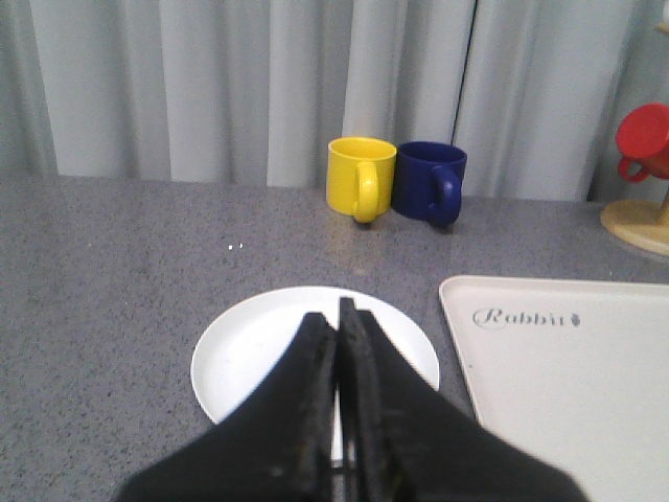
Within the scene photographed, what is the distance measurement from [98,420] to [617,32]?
68.5 cm

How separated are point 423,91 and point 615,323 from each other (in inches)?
14.40

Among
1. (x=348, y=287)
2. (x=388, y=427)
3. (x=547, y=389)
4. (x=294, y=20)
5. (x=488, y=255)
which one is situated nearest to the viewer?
(x=388, y=427)

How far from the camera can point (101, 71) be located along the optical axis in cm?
68.4

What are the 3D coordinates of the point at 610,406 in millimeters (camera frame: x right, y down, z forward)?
(203, 132, 381)

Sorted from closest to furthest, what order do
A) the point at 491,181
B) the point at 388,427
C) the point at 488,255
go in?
1. the point at 388,427
2. the point at 488,255
3. the point at 491,181

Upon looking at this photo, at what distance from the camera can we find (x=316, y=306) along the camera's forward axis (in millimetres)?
473

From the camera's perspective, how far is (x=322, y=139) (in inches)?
28.68

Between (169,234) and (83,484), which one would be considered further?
(169,234)

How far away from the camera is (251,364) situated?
0.409 metres

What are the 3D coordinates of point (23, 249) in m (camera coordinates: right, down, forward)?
(-0.332, 0.023, 0.551)

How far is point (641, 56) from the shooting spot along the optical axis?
659 mm

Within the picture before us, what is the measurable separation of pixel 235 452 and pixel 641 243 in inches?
26.38

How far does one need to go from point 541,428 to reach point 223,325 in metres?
0.254

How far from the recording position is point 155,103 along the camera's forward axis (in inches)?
28.05

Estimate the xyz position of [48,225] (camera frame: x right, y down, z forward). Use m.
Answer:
(-0.334, -0.003, 0.601)

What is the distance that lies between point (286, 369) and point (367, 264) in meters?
0.467

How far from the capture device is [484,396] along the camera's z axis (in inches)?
15.19

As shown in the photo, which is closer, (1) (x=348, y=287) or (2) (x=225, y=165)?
(1) (x=348, y=287)

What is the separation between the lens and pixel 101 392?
1.236 feet

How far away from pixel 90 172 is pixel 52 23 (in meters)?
0.200

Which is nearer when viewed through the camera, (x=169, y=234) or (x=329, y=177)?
(x=169, y=234)

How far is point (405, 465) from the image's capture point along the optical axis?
6.1 centimetres
